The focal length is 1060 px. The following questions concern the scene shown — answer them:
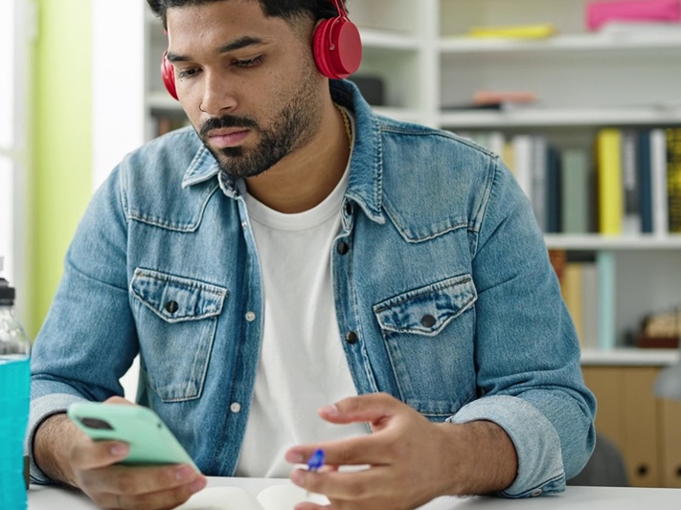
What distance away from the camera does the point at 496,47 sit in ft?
11.0

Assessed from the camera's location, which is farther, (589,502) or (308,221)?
(308,221)

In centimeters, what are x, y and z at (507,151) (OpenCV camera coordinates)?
(53, -33, 340)

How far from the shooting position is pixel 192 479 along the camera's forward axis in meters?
0.95

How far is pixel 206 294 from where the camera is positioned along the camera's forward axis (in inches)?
56.0

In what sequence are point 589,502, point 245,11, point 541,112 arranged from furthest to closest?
point 541,112
point 245,11
point 589,502

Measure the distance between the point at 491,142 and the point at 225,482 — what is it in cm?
239

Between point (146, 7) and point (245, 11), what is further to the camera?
point (146, 7)

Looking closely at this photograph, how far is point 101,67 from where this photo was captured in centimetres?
295

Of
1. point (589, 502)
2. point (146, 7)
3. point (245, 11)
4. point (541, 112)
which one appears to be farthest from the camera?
point (541, 112)

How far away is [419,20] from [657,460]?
5.11 ft

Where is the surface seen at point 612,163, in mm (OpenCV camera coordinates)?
(853, -290, 3372)

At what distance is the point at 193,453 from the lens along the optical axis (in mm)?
1404

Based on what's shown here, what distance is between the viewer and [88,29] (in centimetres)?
292

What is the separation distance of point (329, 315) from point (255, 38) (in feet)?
1.26

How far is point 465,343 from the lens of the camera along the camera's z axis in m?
1.40

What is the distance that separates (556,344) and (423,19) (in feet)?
7.25

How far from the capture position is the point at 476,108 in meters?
3.42

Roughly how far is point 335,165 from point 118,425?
73 cm

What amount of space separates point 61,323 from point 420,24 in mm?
2242

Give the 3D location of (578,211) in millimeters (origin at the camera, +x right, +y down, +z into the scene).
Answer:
(751, -137, 3400)

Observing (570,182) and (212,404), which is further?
(570,182)

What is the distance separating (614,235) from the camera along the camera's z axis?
11.1 ft
